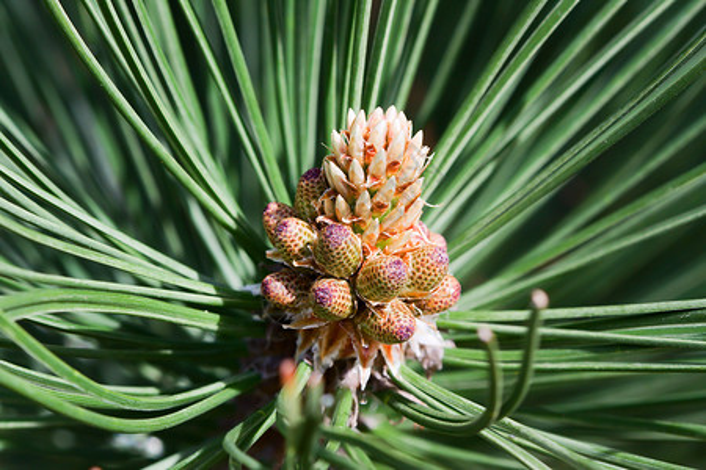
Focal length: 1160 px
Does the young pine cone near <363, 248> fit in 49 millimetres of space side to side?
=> yes
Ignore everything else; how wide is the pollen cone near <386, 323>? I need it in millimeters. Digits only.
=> 8
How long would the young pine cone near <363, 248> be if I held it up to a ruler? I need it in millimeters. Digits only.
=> 54
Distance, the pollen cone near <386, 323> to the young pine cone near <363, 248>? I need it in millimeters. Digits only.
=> 18
